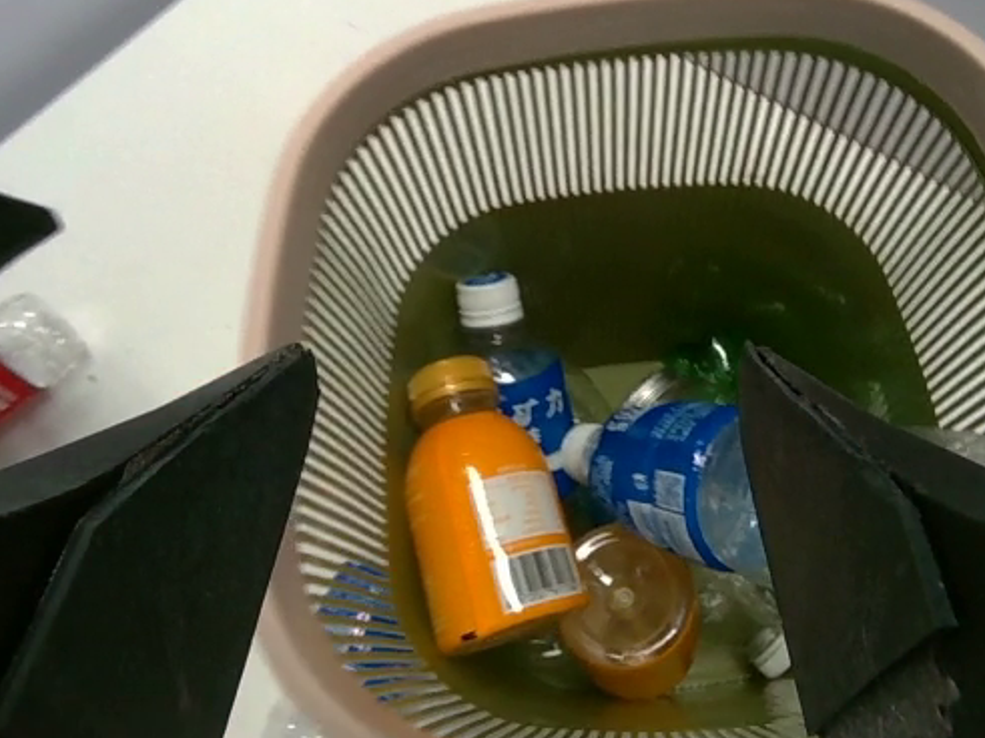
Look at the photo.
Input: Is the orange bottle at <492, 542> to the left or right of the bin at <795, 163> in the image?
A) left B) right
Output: A
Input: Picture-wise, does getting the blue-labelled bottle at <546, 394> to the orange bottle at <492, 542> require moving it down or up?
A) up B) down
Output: B
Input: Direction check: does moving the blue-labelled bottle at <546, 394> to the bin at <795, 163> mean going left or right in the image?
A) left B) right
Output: B
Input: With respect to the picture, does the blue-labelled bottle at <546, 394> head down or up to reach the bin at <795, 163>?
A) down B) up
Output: B
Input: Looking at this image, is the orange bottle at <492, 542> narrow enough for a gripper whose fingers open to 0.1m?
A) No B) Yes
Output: B
